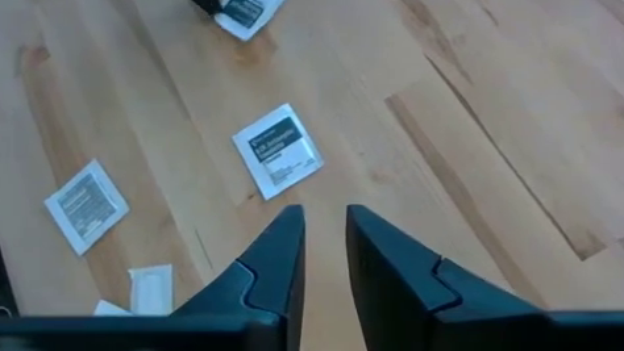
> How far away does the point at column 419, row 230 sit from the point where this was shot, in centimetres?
Its depth is about 28.7 cm.
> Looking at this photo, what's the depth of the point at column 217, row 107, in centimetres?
It's roughly 32.8 cm from the lens.
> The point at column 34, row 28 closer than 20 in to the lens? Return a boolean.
True
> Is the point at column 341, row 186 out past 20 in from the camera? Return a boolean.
False
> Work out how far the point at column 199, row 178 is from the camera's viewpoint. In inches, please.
It's roughly 12.5 in from the lens.
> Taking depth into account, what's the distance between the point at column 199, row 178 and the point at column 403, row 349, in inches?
approx 10.4 in
